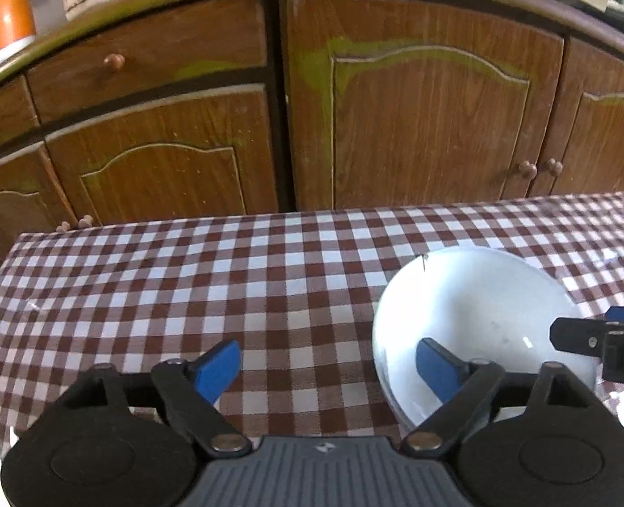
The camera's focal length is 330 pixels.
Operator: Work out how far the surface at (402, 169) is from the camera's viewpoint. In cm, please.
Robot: 43cm
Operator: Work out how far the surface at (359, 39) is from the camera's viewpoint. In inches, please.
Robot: 13in
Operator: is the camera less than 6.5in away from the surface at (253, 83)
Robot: nope
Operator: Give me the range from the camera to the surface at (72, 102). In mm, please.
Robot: 344mm
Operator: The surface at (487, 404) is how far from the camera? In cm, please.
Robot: 7cm
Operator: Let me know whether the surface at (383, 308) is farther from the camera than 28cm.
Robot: nope
